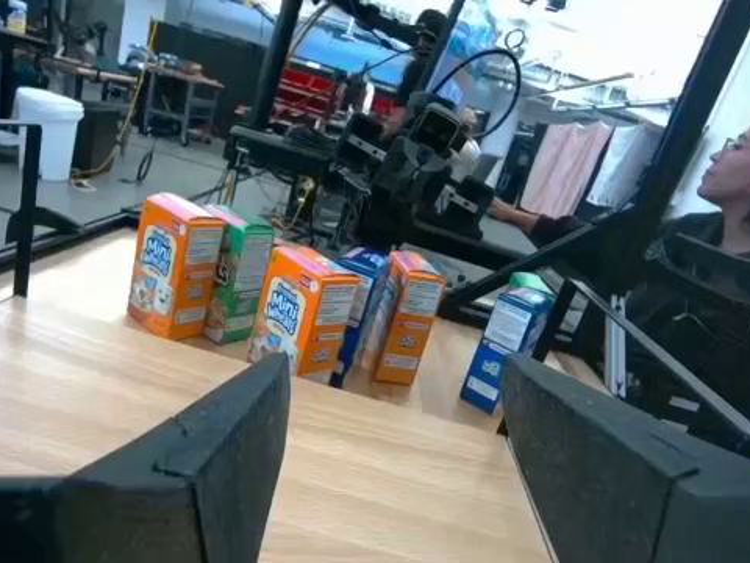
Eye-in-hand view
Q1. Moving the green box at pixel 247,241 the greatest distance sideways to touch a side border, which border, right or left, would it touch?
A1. right

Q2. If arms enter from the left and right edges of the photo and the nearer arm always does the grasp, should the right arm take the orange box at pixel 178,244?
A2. no

